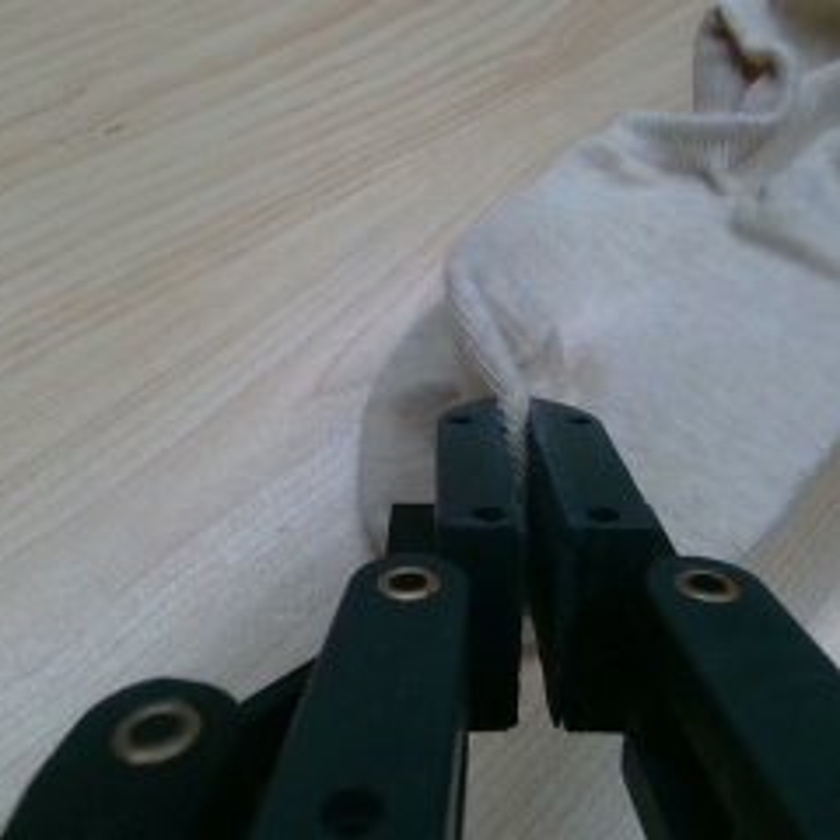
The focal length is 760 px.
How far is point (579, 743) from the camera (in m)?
0.14
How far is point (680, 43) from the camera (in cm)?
25.9
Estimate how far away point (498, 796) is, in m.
0.13
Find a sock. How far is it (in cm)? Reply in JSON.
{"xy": [698, 288], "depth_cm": 14.8}
